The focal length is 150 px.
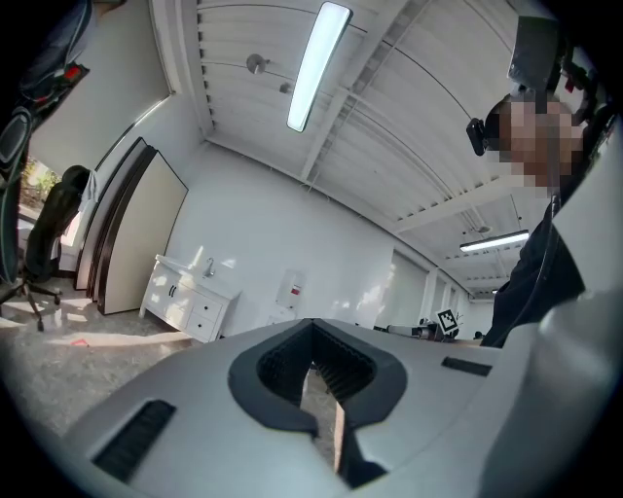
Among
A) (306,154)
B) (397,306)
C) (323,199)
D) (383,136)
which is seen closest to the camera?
(383,136)

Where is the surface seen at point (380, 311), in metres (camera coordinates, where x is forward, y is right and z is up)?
(2.669, 1.346, -1.279)

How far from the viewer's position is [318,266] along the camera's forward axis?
2.329 meters

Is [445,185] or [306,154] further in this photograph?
[306,154]

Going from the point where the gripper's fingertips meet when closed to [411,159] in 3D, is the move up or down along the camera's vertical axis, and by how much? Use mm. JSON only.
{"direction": "up", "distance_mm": 1143}

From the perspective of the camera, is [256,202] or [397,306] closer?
[256,202]

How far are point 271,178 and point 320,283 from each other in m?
1.952

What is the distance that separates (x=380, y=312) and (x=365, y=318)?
471mm

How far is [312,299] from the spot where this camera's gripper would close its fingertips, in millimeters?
2222

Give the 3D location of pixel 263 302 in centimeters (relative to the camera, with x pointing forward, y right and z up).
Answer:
(198.3, -70.6, -77.6)

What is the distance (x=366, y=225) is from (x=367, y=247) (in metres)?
0.448

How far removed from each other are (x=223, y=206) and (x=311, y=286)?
6.073 ft

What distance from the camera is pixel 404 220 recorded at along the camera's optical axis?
2503 mm

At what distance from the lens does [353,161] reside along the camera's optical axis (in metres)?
1.874

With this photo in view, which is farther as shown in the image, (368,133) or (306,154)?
(306,154)

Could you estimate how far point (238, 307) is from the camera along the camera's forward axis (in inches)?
73.36

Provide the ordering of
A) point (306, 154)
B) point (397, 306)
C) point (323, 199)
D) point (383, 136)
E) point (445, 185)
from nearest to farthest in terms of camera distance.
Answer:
point (383, 136)
point (445, 185)
point (306, 154)
point (323, 199)
point (397, 306)

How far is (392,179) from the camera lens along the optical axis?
1.866 m

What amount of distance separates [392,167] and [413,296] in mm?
2962

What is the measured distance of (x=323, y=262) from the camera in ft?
7.769

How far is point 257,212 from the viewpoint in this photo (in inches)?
85.93

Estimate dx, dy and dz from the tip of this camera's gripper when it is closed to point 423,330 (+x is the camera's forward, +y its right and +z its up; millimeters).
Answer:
(193, 283, -163)

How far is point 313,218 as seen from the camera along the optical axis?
2.453 metres

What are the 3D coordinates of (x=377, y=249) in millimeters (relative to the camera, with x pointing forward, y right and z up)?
(2756, 1262, -30)

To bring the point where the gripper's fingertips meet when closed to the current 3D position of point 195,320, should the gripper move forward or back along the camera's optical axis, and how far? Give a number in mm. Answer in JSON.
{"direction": "forward", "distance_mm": 1175}

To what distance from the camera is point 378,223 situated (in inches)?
104.26

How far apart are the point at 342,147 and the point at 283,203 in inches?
48.33
